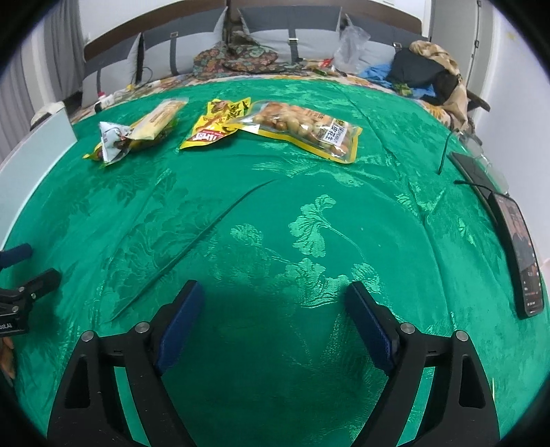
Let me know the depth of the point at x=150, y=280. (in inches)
About 4.7 in from the camera.
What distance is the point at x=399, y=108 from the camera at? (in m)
Looks like 0.328 m.
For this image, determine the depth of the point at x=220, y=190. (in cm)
Somewhere near 16.9 cm.
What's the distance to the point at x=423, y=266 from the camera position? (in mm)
Approximately 123 mm.
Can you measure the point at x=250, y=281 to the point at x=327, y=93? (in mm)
That's roughly 387 mm.
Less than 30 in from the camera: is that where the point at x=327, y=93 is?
yes
